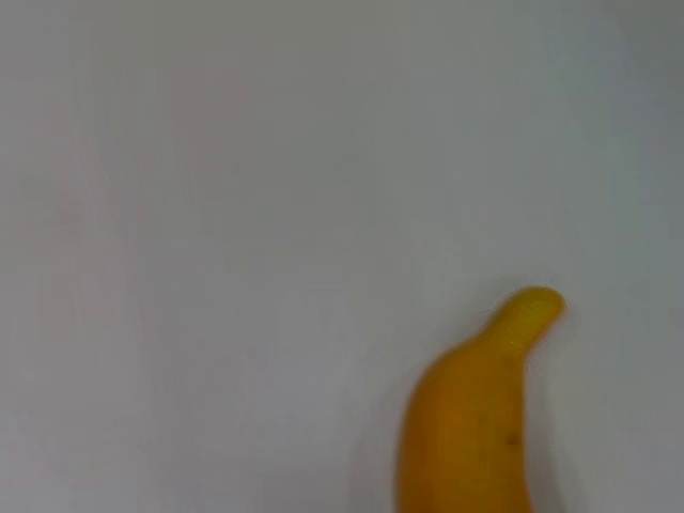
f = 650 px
1. I want to know how far the spot at (321, 17) is from the camera.
Somewhere near 293 mm.
2. Give an estimate of the distance between the spot at (247, 15) and the spot at (64, 45).
About 81 mm, straight-line.
3. depth from camera for the spot at (247, 15)
Around 293 mm.
4. From where this photo was taken, how far away is the spot at (64, 45)?
Approximately 289 mm.
